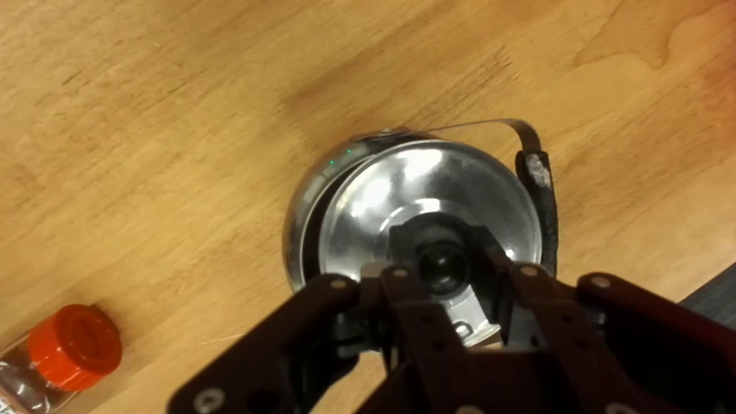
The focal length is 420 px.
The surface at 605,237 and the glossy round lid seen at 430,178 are 17 cm apart.
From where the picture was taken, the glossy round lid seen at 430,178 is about 17 cm away.
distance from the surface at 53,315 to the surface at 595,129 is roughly 32 cm
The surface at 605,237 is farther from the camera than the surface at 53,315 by 7 cm.
